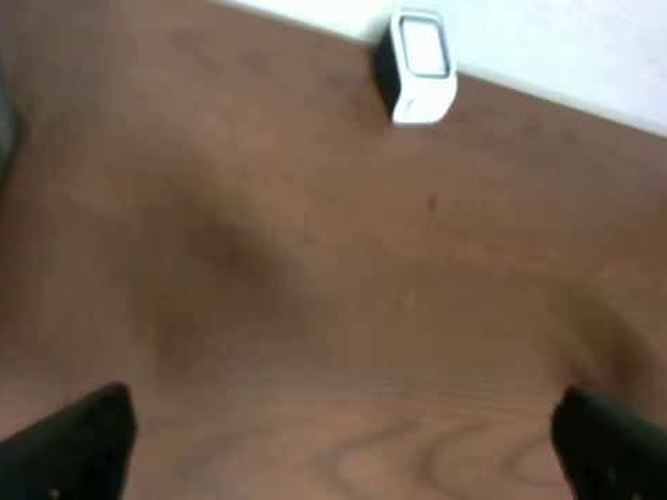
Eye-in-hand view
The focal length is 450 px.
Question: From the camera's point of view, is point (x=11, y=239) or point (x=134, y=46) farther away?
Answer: Point (x=134, y=46).

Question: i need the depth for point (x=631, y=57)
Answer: ~27.0 in.

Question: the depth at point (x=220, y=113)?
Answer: ~20.5 in.

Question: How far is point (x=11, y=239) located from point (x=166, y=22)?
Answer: ~12.7 in.

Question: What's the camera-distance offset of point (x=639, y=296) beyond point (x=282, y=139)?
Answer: ~3.6 in.

